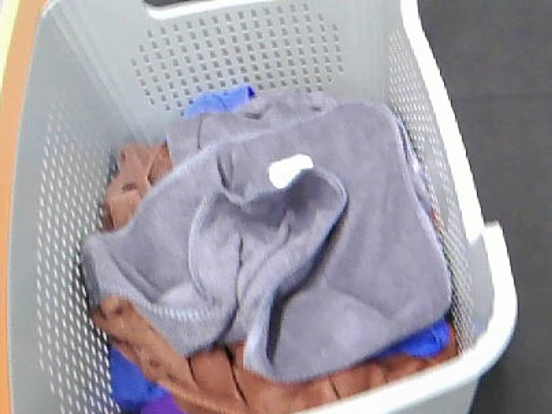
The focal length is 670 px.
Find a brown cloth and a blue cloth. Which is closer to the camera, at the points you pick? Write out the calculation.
Brown cloth: pixel (212, 385), depth ~ 44.3 cm
Blue cloth: pixel (212, 101), depth ~ 58.0 cm
Depths: 44.3 < 58.0
Closer: brown cloth
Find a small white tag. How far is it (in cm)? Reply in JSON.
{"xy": [286, 170], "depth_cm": 45.2}
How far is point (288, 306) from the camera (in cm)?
44.4
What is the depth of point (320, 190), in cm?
49.0
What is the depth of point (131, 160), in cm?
53.1
